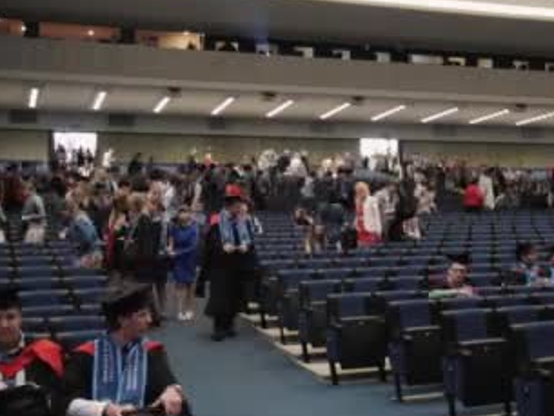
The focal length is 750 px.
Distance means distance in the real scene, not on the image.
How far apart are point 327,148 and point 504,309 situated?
2290 centimetres

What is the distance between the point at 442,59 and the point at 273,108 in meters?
5.82

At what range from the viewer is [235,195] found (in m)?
8.82

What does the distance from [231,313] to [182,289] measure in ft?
5.11

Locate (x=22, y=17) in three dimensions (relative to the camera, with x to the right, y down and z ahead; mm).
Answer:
(-6699, -5046, 20666)

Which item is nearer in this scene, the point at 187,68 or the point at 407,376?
the point at 407,376

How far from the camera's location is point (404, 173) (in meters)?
18.6

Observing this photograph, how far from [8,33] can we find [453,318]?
17.6 meters

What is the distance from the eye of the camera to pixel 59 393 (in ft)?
12.2

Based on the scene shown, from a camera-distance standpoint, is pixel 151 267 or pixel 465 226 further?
pixel 465 226

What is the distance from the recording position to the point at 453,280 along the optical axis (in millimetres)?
7053

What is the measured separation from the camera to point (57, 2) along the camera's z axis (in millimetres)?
19366

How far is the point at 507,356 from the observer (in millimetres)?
5452

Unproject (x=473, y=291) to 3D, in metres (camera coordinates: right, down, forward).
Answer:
(1.94, 0.83, 7.25)

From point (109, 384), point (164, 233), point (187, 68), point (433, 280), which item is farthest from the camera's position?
point (187, 68)

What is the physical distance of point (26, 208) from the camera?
1122 centimetres

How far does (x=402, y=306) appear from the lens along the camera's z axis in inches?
259

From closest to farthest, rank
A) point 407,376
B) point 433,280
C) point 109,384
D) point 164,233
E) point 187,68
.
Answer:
point 109,384, point 407,376, point 433,280, point 164,233, point 187,68

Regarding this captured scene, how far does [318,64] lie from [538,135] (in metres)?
11.8

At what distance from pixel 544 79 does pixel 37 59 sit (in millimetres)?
15447

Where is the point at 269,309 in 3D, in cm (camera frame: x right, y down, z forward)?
(-8, 123, 905)

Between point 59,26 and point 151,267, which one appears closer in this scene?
point 151,267

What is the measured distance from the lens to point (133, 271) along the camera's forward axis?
8.54 meters
